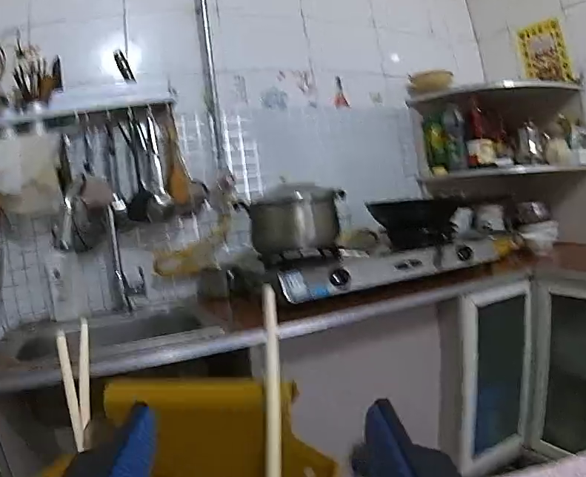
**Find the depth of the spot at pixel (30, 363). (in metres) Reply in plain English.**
The spot at pixel (30, 363) appears at a camera distance of 0.80 metres.

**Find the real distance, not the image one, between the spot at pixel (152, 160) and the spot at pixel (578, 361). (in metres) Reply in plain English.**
The direct distance between the spot at pixel (152, 160) and the spot at pixel (578, 361) works out to 1.41 metres.

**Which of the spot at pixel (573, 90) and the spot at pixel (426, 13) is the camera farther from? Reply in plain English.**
Given the spot at pixel (573, 90) and the spot at pixel (426, 13), the farther one from the lens is the spot at pixel (426, 13).

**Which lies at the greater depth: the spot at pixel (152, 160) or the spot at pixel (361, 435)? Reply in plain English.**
Of the spot at pixel (152, 160) and the spot at pixel (361, 435), the more remote from the camera is the spot at pixel (152, 160).

